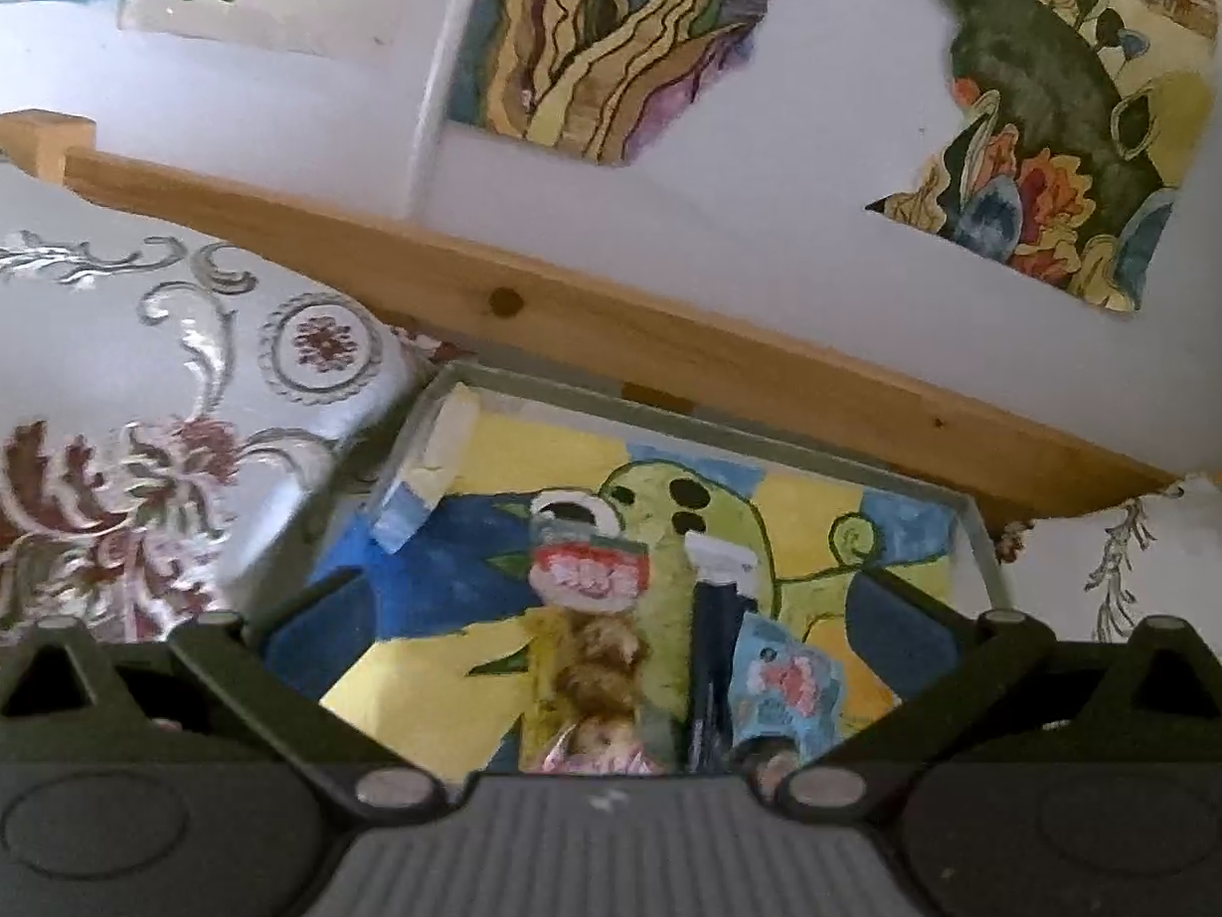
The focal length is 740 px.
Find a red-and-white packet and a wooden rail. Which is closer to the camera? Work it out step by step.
Red-and-white packet: pixel (591, 575), depth: about 34.2 cm
Wooden rail: pixel (606, 321), depth: about 44.5 cm
Compare the depths: 34.2 < 44.5
Closer: red-and-white packet
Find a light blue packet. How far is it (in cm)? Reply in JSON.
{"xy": [780, 674], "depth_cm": 32.2}
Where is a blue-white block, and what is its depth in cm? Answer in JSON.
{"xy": [419, 485], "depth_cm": 38.0}
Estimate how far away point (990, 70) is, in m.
0.42
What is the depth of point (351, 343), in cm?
39.4
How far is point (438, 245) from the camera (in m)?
0.44
